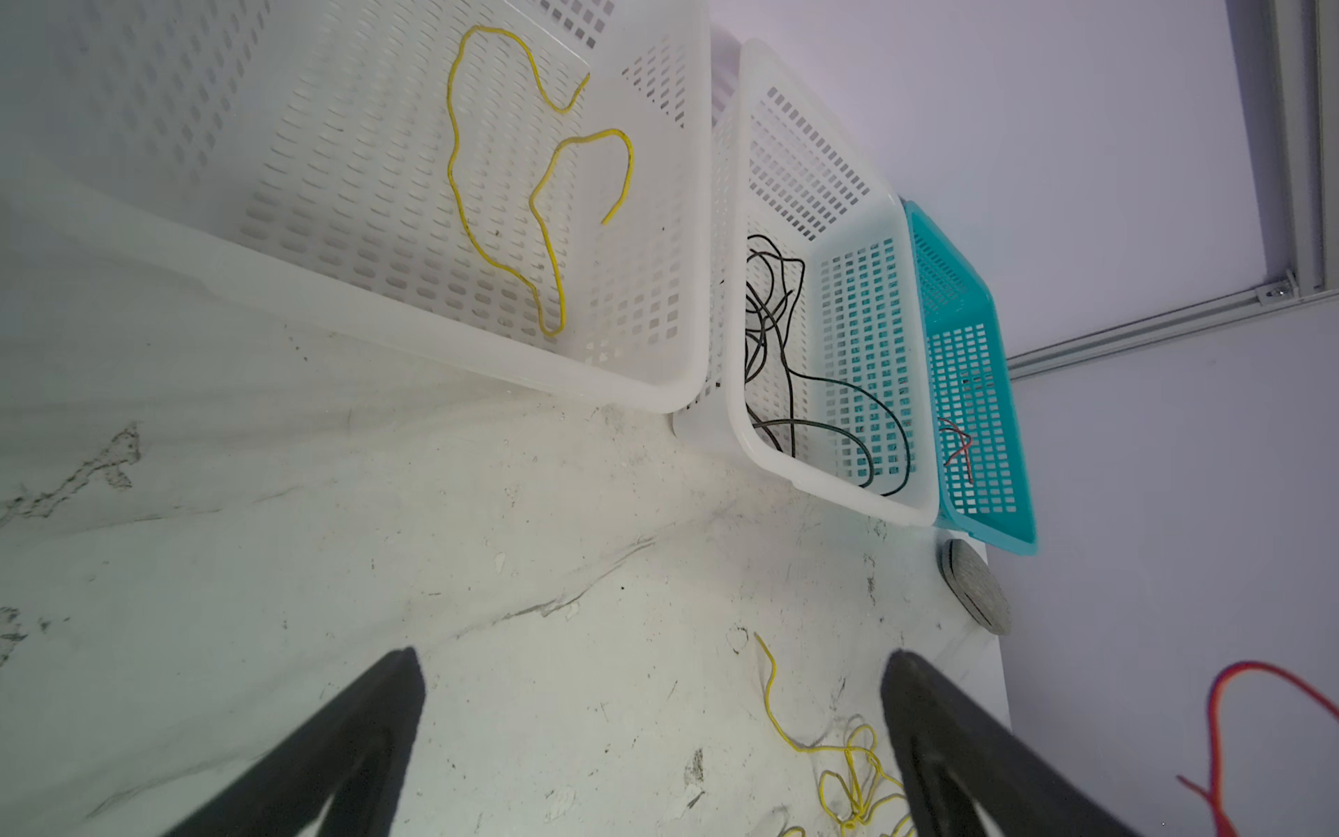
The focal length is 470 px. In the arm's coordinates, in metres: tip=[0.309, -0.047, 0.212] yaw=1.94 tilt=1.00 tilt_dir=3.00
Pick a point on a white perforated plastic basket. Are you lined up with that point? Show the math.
White perforated plastic basket: at (206, 126)
Spot straight below the gripper: (417, 637)
Gap right in the picture ≈ -0.127 m
Gap up in the picture ≈ 0.204 m
Picture right, in the arm's axes = (cos(yaw), sin(yaw)) = (cos(1.94), sin(1.94)) = (-0.361, 0.933)
Picture up, in the arm's axes = (-sin(yaw), cos(yaw)) = (-0.933, -0.361)
Move = gap right × picture right + gap up × picture up = -0.127 × (-0.361, 0.933) + 0.204 × (-0.933, -0.361) = (-0.144, -0.192) m
Target = tip + move = (0.309, -0.047) + (-0.144, -0.192) = (0.165, -0.239) m
Distance to move = √((-0.144)² + (-0.192)²) = 0.240 m
Lined up (within 0.02 m)? 0.240 ≥ 0.02, so no
